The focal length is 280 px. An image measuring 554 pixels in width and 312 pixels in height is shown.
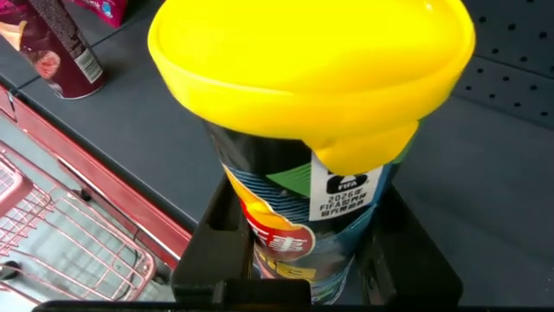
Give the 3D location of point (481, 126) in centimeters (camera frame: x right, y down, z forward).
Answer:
(21.7, -3.5, 30.3)

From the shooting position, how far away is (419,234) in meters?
0.082

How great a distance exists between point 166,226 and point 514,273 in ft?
0.943

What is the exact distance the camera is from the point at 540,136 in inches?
11.56

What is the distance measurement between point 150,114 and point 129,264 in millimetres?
1006

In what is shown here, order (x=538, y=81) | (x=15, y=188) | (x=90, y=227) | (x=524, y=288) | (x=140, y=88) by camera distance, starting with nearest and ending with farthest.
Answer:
1. (x=524, y=288)
2. (x=538, y=81)
3. (x=140, y=88)
4. (x=15, y=188)
5. (x=90, y=227)

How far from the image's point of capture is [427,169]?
27.6 centimetres

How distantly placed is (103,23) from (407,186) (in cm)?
50.0

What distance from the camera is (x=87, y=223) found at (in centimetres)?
120.4

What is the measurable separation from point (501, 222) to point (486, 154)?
0.072 metres

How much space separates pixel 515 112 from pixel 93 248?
1.413m

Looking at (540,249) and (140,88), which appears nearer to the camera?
(540,249)

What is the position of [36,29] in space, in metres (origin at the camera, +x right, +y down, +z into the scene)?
(-0.236, -0.126, 0.277)

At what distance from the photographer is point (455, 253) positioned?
231 millimetres

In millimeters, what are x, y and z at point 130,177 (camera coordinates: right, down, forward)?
(-147, 19, 282)

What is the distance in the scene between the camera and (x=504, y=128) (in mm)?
300

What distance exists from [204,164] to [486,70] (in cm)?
30.8

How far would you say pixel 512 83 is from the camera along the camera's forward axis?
0.953 ft

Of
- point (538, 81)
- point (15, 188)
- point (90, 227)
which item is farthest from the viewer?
point (90, 227)

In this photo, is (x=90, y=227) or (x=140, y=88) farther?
(x=90, y=227)

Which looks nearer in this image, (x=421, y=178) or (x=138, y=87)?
(x=421, y=178)

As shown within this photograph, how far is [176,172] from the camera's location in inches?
11.08

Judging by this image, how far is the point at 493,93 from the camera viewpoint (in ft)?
1.004
